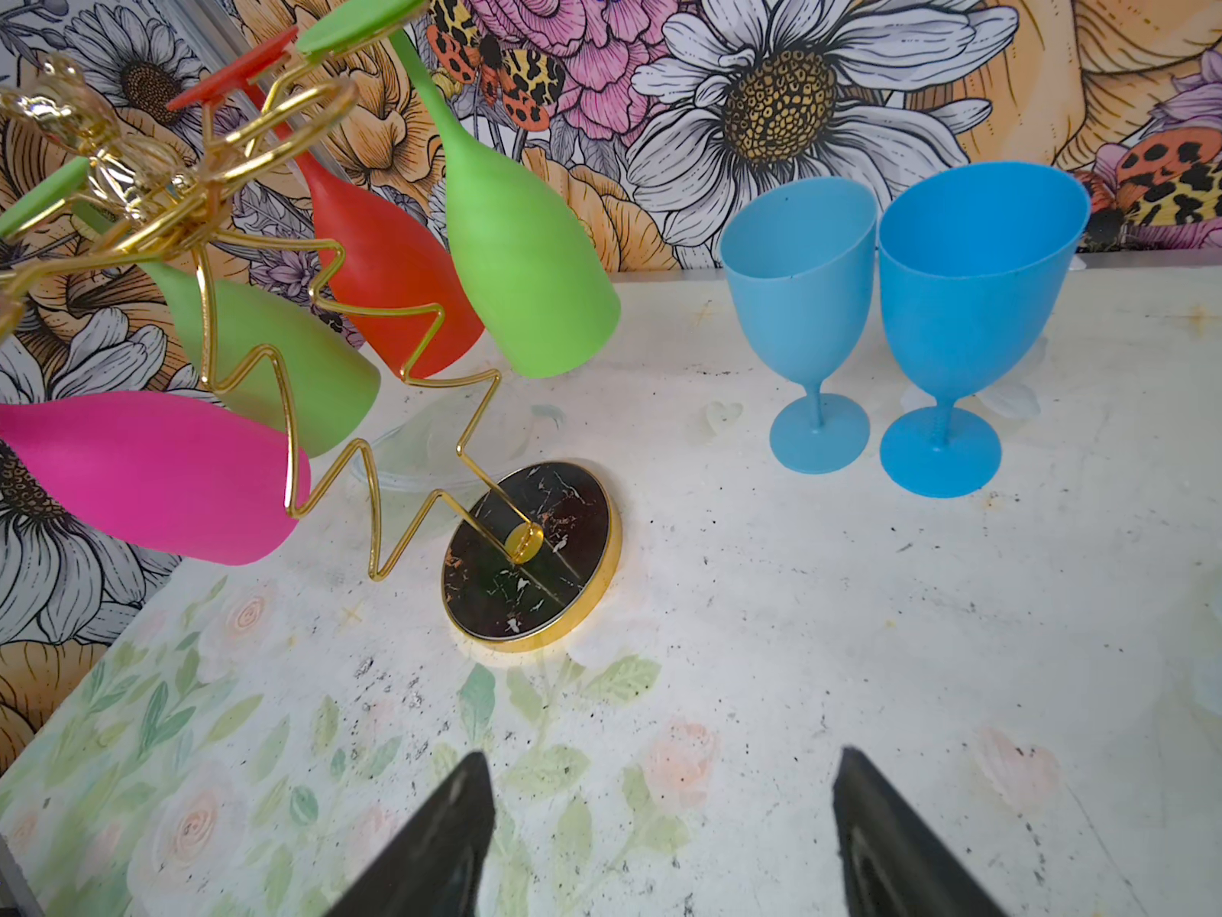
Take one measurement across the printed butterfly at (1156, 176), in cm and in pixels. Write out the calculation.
Actual size ≈ 6.9 cm
Edge pixels: (1143, 139), (1173, 224)
Size in the image = √((1173 - 1143)² + (224 - 139)²) = 90 px
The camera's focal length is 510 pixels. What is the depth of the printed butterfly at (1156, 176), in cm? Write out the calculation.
Distance from the camera = focal length · actual size / size in the image = 510 · 6.9 / 90 = 39.1 cm
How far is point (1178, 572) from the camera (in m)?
0.279
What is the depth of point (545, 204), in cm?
26.7
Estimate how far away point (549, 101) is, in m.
0.520
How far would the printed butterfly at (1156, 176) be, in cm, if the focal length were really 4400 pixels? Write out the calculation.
Distance from the camera = focal length · actual size / size in the image = 4400 · 6.9 / 90 = 337.3 cm
